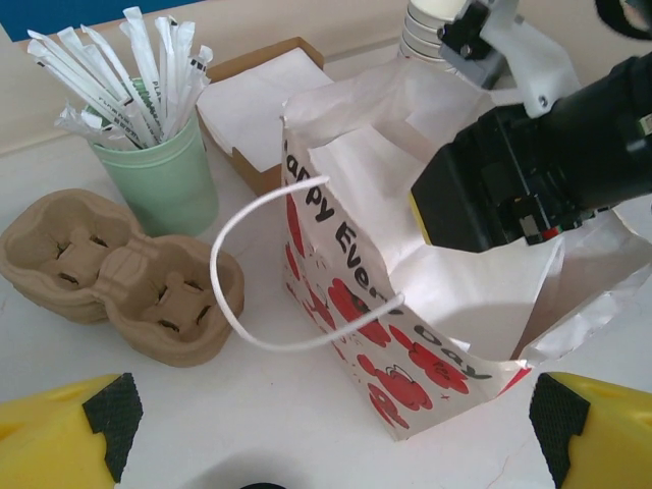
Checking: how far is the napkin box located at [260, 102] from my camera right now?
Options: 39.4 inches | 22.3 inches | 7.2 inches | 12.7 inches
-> 22.3 inches
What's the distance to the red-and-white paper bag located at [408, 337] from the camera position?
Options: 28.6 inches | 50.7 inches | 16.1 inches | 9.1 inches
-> 9.1 inches
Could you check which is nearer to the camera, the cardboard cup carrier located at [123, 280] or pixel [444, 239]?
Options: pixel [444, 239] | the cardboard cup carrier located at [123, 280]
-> pixel [444, 239]
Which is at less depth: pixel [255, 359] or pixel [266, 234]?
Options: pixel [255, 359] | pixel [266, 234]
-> pixel [255, 359]
